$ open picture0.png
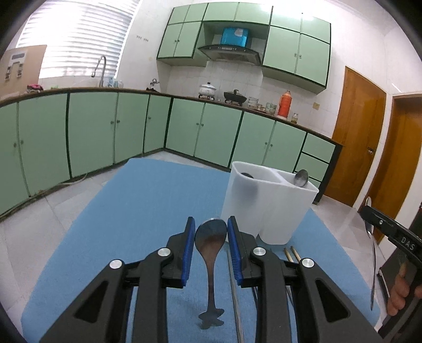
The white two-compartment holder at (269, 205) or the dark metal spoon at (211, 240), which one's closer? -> the dark metal spoon
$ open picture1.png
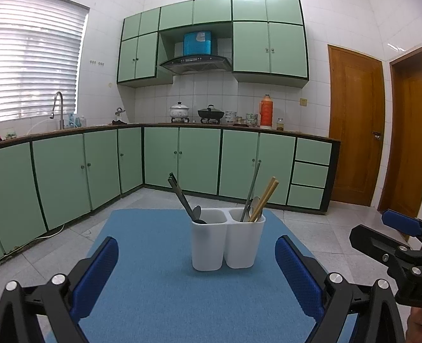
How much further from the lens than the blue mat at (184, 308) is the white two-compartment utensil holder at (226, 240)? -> 10.1 cm
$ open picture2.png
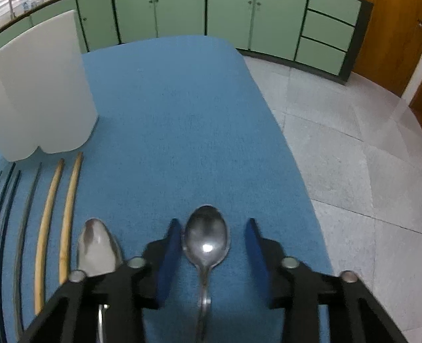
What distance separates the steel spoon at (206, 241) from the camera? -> 10.9 cm
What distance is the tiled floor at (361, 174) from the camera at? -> 78.0 cm
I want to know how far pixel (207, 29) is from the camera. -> 132.8 cm
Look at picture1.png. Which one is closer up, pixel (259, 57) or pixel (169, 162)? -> pixel (259, 57)
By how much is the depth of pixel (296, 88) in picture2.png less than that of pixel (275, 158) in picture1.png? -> 61.0 cm
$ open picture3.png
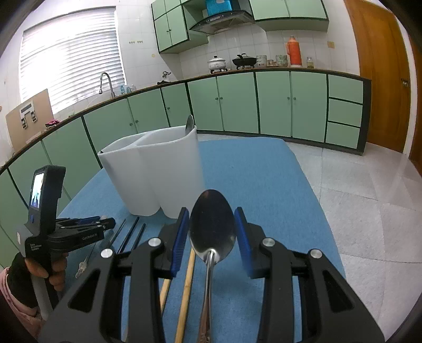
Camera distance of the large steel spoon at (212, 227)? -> 10.5 cm
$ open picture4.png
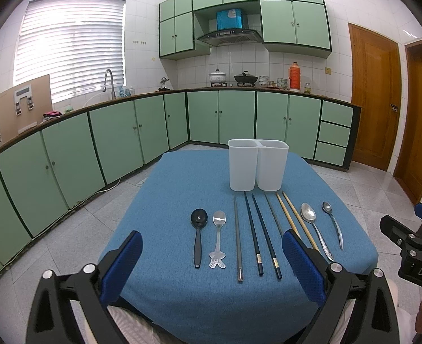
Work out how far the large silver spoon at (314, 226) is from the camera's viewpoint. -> 30.1 cm
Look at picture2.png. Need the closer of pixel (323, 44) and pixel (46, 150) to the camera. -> pixel (46, 150)
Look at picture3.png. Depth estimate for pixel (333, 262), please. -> 12.4 cm
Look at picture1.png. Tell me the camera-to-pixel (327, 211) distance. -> 185.7 cm
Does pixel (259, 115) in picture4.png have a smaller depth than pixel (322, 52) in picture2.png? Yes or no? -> no
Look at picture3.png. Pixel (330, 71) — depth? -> 90.2 cm
